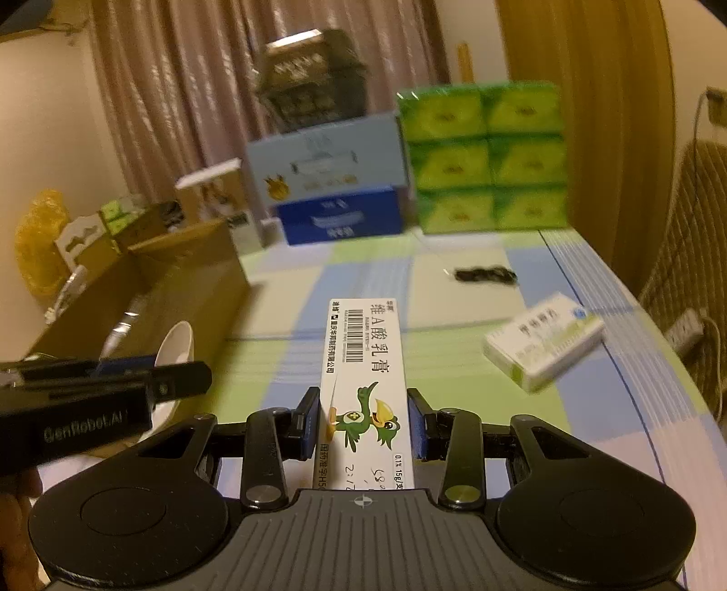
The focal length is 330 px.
How far are the spot at pixel x=433, y=102 and the spot at pixel x=182, y=378 from each other? (in cm) 50.0cm
What's the depth of the spot at pixel x=443, y=206 in this frame? (in cm) 54.0cm
Who's farther from the camera here, the spot at pixel x=495, y=479 or the spot at pixel x=252, y=105? The spot at pixel x=252, y=105
Answer this for the image: the spot at pixel x=182, y=378 closer to the camera than the spot at pixel x=371, y=40? Yes
20cm: is the spot at pixel x=433, y=102 farther than that from the camera? Yes
the spot at pixel x=265, y=312 further than 25cm from cam Yes
